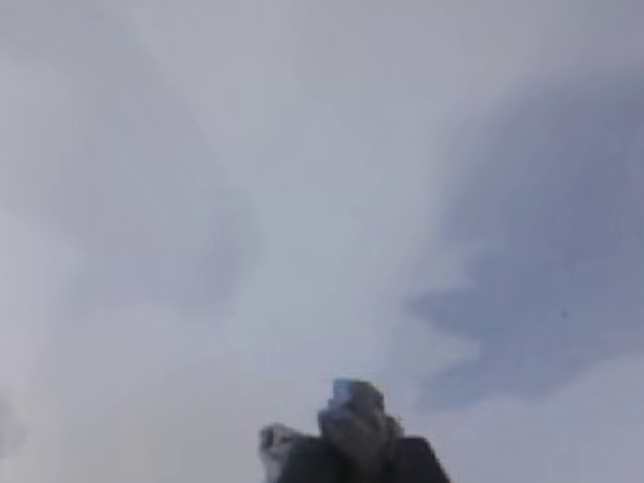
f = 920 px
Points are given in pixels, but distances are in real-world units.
Can you measure pixel (191, 36) to pixel (51, 225)?
3.9 centimeters.
I want the one farther from the camera, pixel (206, 319) or pixel (532, 47).
Pixel (206, 319).
How far is pixel (191, 36) from me, looking through this camera?
13.1 centimeters.
Camera-to-pixel (394, 42) range?
12.9 centimeters.
Can you tell how far pixel (485, 416) is from the camera?
16.2 centimeters.
Camera distance of pixel (51, 225)?
14.7 centimeters.
